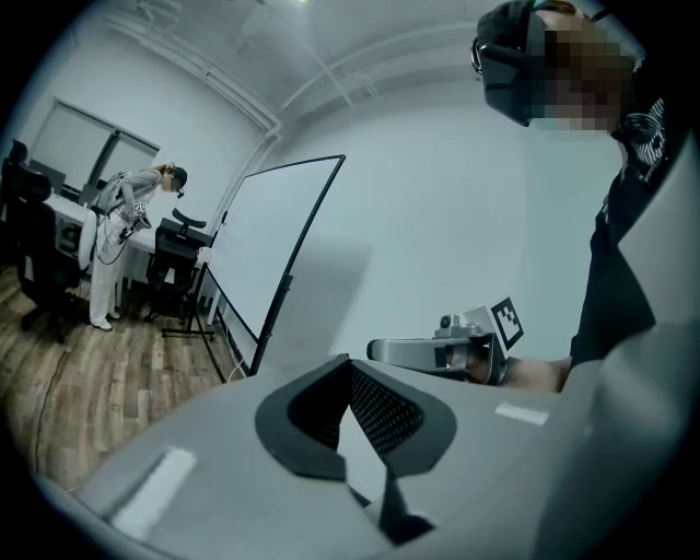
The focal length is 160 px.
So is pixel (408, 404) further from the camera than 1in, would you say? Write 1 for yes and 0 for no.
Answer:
1
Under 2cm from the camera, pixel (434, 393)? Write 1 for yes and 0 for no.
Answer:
0
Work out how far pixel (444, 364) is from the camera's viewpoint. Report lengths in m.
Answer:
Roughly 0.147m.
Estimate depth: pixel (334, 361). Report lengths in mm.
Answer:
Roughly 77mm.
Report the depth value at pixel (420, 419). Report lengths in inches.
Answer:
Roughly 1.5in.
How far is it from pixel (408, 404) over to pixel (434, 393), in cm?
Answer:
Roughly 1.1cm.
